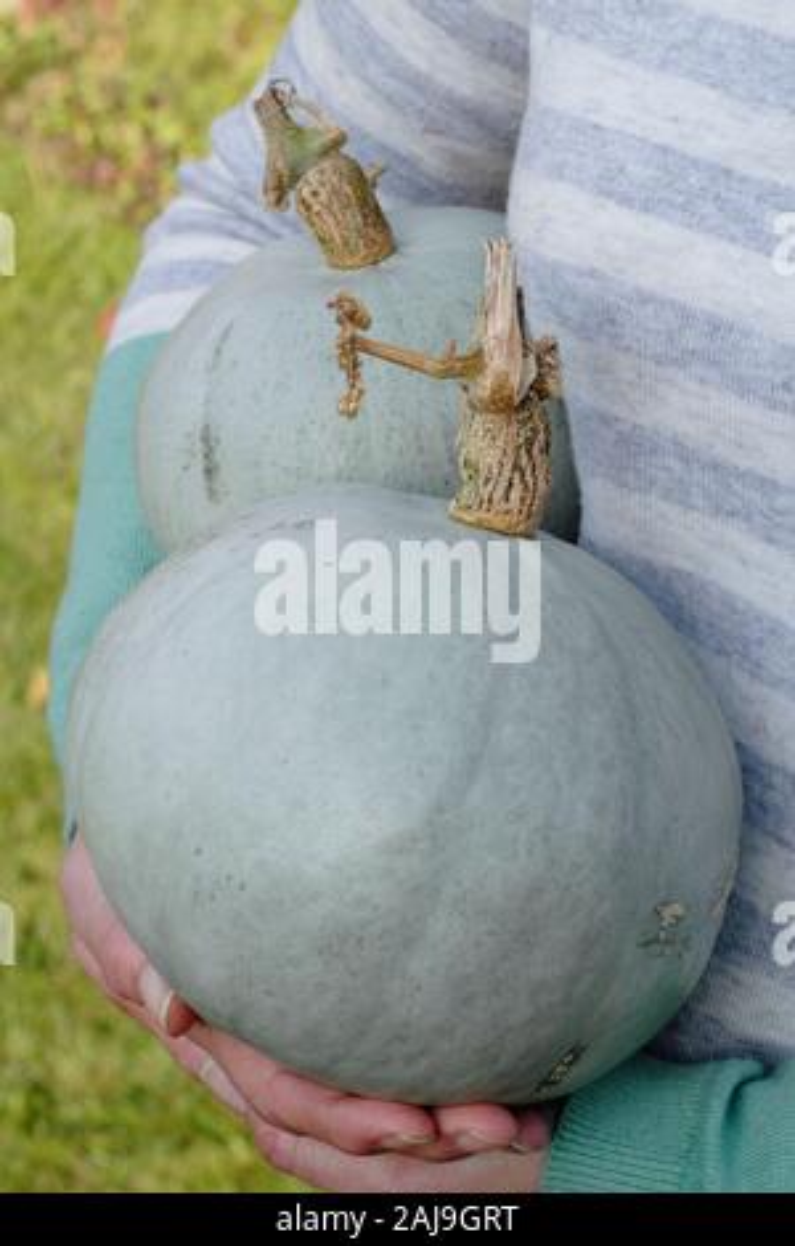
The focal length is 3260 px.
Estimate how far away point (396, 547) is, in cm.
111.5
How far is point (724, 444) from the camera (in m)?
1.184
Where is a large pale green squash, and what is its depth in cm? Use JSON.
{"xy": [409, 817], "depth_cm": 108.5}
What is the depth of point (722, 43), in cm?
117.2
